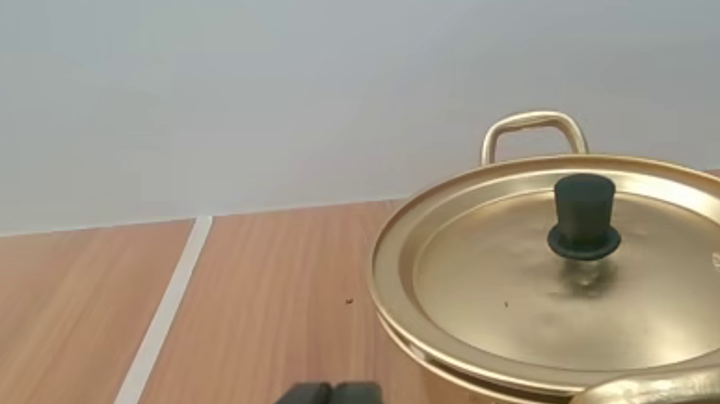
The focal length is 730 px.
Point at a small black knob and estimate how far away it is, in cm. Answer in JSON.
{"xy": [586, 213], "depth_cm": 26.8}
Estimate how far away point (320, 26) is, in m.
0.44
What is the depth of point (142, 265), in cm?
45.9
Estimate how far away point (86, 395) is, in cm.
35.5
